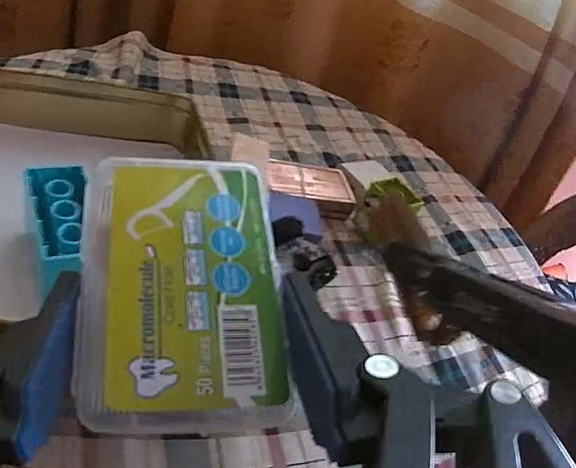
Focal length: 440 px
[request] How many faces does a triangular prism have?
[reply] A triangular prism has five faces.
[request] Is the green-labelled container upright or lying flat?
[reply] The green-labelled container appears upright, with its label facing the camera.
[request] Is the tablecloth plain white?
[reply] No, the tablecloth has a checked pattern.
[request] Okay, how far behind the teal brick @ x=56, y=218 does the point at x=394, y=285 sit in centimeters? Leave out the unit.
[reply] 12
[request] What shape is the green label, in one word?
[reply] Rectangular
